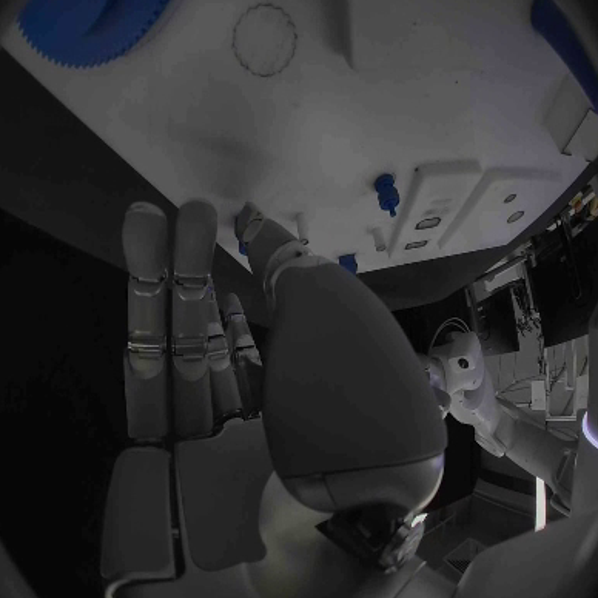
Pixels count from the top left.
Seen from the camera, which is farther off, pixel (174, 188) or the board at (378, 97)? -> My answer is pixel (174, 188).
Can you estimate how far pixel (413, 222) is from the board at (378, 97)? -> Around 0.106 meters.
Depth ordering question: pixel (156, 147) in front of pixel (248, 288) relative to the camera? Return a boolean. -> true
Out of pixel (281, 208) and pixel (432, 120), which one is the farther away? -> I think pixel (281, 208).
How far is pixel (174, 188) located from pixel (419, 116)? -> I'd say 0.138 meters.
